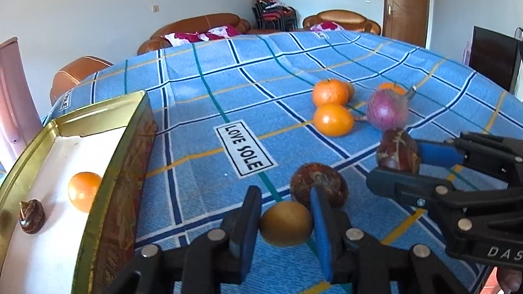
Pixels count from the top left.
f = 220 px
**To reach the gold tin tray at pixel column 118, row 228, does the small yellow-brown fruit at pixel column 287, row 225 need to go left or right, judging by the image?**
left

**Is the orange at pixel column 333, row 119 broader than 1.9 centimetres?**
yep

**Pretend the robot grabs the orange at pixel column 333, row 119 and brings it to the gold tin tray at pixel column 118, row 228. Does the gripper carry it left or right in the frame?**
left

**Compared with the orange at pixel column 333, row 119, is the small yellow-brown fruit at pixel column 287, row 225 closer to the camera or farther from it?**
closer

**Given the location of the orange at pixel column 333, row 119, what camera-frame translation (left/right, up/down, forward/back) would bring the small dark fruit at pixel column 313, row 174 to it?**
right: 2.9 centimetres, up: 4.2 centimetres, forward: 7.1 centimetres

